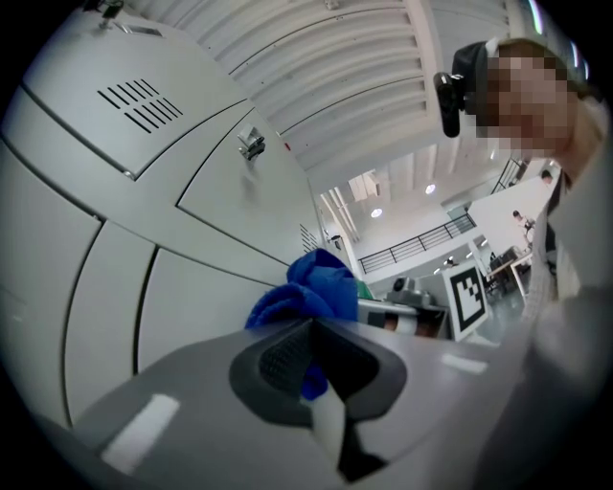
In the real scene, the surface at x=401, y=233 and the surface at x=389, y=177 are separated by 240 centimeters, point to point.
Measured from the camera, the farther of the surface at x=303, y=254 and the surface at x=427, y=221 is the surface at x=427, y=221.
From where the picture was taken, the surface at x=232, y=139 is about 15 centimeters away.
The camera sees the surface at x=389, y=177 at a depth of 415 centimeters.
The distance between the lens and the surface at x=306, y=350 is 9 centimeters.
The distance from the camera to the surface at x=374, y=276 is 561 centimeters.
